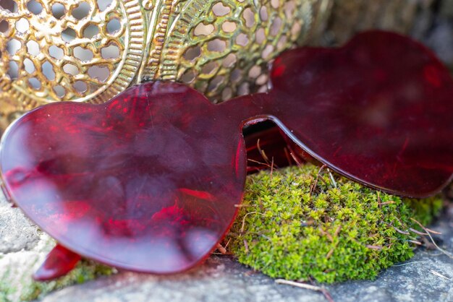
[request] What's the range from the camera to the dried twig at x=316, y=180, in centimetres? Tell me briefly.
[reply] The dried twig at x=316, y=180 sits about 19.7 centimeters away.
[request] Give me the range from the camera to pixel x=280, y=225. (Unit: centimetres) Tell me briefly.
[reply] Maybe 18.6 centimeters.
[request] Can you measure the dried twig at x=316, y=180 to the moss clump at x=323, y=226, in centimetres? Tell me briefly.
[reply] Looks like 1.7 centimeters.
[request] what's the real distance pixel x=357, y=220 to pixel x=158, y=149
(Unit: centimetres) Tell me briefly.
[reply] They're about 5.6 centimeters apart.
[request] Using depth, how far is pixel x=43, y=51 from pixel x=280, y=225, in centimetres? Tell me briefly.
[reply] roughly 8.3 centimeters
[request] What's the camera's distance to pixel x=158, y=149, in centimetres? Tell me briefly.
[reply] 18.7 centimeters from the camera.
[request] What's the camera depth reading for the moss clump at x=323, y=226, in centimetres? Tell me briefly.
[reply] Maybe 18.5 centimeters.
